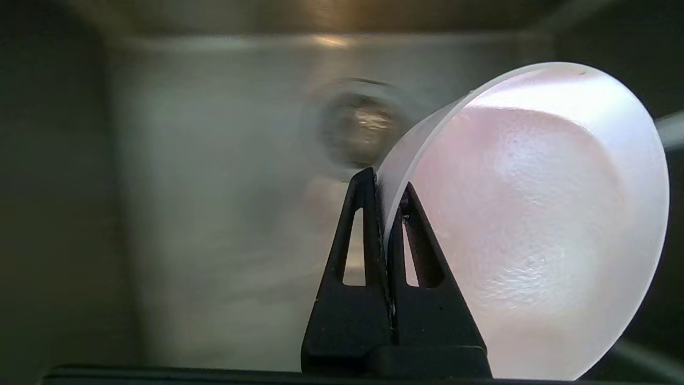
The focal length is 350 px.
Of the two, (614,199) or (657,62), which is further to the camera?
(657,62)

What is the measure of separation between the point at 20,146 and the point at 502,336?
10.26 inches

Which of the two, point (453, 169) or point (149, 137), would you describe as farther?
point (149, 137)

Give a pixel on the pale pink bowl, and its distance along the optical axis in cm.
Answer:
(534, 224), 16.2 cm

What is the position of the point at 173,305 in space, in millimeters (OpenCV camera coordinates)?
(-164, 104, 334)

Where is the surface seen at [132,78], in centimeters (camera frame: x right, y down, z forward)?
(-19.1, -10.7, 31.3)

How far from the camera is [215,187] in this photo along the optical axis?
0.35 m

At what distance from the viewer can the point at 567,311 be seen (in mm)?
154

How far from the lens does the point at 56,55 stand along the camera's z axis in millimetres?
224

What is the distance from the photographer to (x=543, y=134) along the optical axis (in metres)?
0.15

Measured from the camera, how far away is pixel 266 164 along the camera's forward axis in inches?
14.24

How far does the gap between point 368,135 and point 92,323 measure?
29.4 centimetres

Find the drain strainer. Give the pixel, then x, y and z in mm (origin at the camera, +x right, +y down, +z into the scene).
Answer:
[358,125], at (15, -79, 387)

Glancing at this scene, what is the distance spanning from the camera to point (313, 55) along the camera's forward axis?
36.3 cm

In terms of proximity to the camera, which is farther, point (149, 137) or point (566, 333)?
point (149, 137)

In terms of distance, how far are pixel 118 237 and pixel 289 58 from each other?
22.9 cm

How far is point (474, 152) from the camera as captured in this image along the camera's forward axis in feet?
0.50

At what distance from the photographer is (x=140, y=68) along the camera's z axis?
0.32 m

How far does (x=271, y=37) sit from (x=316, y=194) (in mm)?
164
